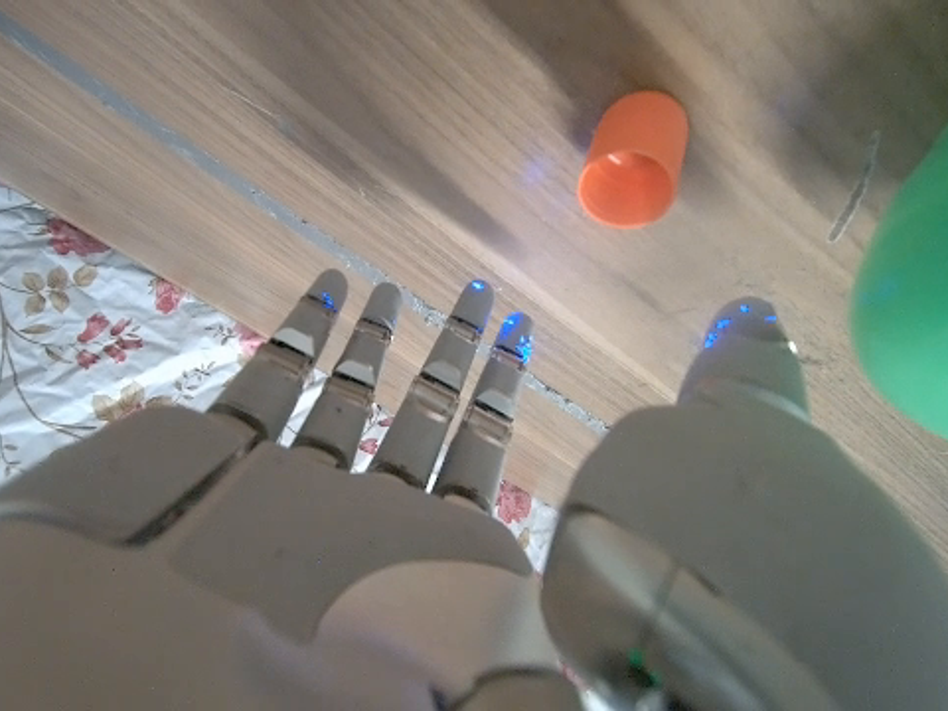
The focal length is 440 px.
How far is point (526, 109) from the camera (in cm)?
14.8
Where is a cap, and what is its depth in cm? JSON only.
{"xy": [629, 178], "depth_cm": 12.9}
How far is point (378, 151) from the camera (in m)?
0.190
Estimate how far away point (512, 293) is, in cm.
23.7
